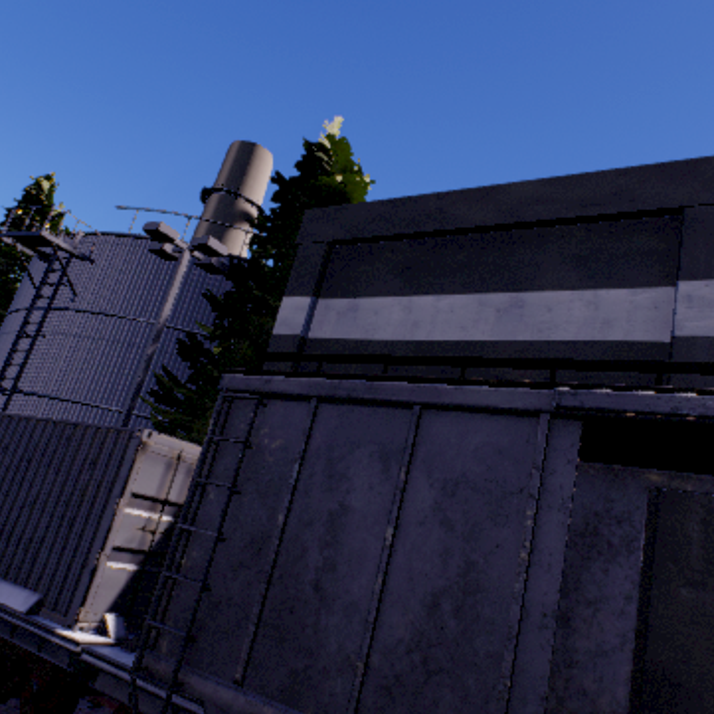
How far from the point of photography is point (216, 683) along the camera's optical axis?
644 cm

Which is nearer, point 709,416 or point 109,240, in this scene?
point 709,416

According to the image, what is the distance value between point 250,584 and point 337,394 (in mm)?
2132

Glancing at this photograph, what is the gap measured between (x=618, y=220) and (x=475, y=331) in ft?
11.2

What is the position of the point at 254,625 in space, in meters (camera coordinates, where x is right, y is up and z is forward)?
(-0.98, -2.64, 6.41)

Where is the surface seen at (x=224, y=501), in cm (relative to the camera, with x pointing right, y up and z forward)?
(-145, -162, 733)

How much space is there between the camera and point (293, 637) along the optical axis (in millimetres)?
6154

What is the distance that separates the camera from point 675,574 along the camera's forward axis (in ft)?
28.4

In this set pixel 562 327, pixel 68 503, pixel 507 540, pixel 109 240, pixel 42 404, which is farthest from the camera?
pixel 109 240

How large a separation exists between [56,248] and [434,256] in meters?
14.8

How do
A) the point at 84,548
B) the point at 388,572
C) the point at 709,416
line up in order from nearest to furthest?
the point at 709,416, the point at 388,572, the point at 84,548

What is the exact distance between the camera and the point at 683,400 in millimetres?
4708

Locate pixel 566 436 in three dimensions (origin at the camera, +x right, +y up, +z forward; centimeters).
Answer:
(183, -68, 532)

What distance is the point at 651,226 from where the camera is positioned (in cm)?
1101

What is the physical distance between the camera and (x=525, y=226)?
492 inches

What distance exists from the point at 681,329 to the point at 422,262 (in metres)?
5.76

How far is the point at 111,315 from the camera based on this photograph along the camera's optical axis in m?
22.5

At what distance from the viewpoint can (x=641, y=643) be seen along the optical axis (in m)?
8.78

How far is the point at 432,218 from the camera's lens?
542 inches

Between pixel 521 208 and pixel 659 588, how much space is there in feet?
24.4

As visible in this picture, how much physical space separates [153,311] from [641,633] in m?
18.3
